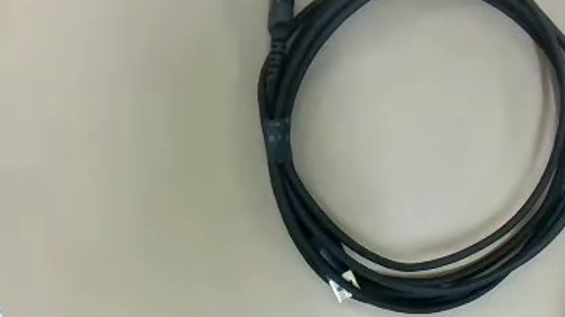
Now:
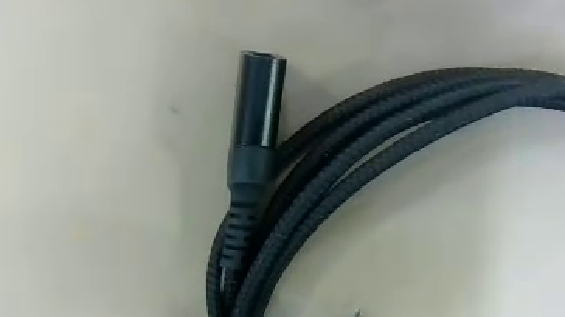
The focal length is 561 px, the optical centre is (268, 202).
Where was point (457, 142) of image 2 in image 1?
[392, 12]
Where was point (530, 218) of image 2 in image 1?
[444, 54]
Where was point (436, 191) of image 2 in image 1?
[385, 40]
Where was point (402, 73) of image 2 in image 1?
out of view
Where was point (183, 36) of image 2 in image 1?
out of view
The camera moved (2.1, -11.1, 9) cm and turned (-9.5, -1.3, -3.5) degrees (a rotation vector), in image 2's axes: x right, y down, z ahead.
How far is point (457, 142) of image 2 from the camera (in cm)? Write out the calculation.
Same point in image 1: (392, 12)
Lens distortion: too large to triangulate
Depth by eye ≈ 14.3 cm
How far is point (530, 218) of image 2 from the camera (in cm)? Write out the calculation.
Same point in image 1: (444, 54)
Lens distortion: too large to triangulate
Depth by eye ≈ 14.8 cm
